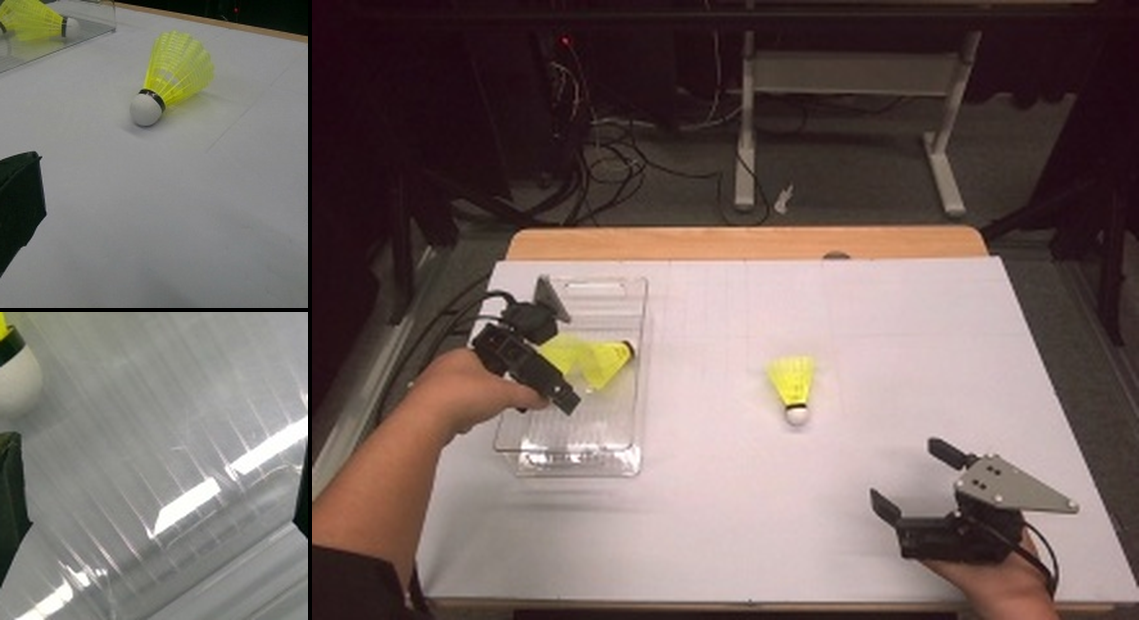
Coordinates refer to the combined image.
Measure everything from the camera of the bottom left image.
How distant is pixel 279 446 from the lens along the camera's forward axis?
0.590ft

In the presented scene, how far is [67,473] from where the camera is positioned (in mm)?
167

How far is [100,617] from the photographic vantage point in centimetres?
18.2

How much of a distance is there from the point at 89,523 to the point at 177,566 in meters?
0.043

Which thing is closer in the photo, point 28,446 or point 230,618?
point 28,446

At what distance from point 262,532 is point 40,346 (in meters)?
0.119

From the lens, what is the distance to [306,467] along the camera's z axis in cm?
11.2

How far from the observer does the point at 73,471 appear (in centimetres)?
16.8

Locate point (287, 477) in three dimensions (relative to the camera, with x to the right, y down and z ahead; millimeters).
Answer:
(57, 5, 183)

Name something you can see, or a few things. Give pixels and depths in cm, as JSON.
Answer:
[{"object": "box floor", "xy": [199, 450], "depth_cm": 17.4}]

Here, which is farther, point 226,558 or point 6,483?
point 226,558

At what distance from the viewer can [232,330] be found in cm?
16.7

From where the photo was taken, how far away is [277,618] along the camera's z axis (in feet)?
0.644

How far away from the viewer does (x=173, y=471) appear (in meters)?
0.174

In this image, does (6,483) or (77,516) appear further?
(77,516)

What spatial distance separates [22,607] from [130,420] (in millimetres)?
90

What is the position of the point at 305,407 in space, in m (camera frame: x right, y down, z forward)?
(0.062, -0.024, 0.178)

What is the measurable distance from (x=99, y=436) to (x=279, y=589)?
4.23 inches
